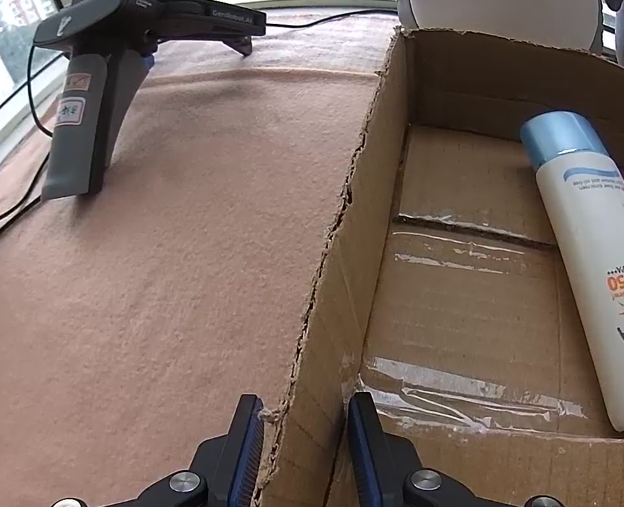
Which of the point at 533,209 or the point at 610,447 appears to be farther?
the point at 533,209

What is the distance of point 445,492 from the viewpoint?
6.8cm

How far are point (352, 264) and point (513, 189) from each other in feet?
0.384

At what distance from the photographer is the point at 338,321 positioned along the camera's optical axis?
10.2cm

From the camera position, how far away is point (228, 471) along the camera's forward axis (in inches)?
2.99

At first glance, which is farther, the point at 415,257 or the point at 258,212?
the point at 258,212

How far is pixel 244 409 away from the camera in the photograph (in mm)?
101

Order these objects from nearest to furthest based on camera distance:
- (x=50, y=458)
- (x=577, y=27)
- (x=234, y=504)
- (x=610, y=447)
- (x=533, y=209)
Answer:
(x=234, y=504)
(x=610, y=447)
(x=50, y=458)
(x=533, y=209)
(x=577, y=27)

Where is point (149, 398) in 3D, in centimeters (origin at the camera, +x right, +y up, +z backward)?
(-6.4, -5.6, -14.0)

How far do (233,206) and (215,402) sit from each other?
100 millimetres

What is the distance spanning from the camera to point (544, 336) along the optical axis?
0.134 m

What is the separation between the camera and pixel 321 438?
0.095m

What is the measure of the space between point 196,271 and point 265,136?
0.329 ft

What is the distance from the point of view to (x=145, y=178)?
22.5 centimetres

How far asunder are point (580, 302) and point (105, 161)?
26.7cm

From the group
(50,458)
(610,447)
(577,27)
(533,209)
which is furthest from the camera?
(577,27)

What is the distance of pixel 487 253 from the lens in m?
0.160

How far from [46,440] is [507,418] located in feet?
0.612

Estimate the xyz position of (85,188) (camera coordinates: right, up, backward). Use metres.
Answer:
(-0.135, 0.043, -0.210)

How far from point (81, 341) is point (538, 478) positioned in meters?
0.196

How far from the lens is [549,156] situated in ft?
0.491

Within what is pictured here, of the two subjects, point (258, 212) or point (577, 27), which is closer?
point (258, 212)

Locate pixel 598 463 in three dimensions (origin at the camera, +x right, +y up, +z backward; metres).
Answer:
(0.103, -0.070, -0.099)
